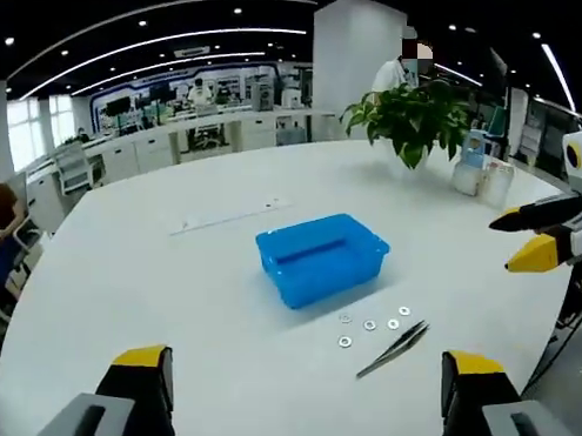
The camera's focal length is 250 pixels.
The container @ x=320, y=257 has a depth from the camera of 0.402 meters.
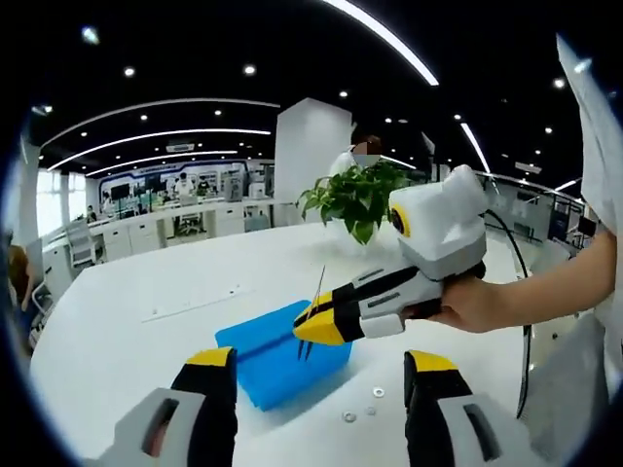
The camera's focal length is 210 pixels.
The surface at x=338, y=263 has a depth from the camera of 0.656 meters.
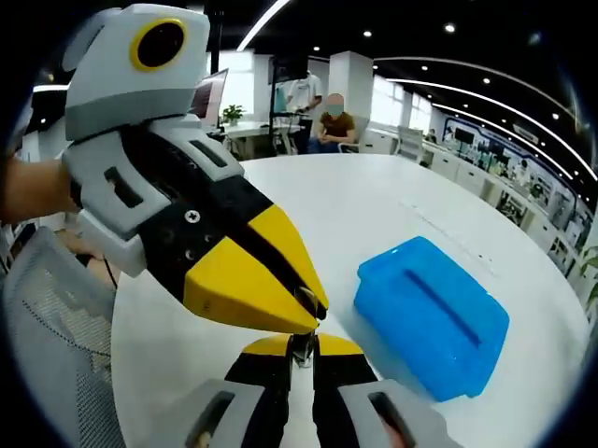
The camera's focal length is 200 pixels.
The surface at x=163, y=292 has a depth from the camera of 0.192 meters.
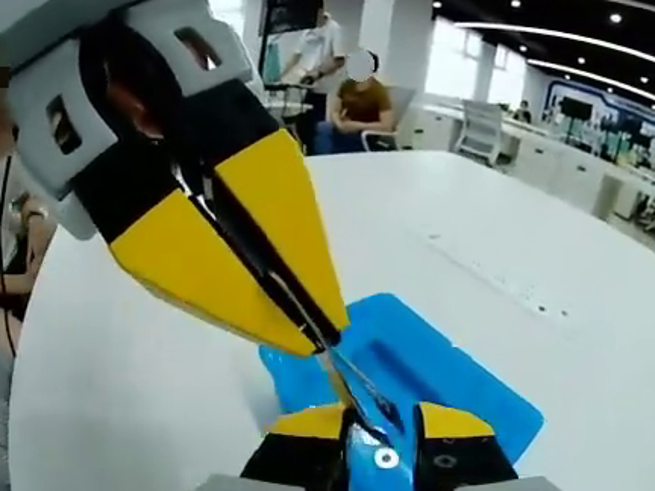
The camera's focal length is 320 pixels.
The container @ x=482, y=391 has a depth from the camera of 0.193 meters.
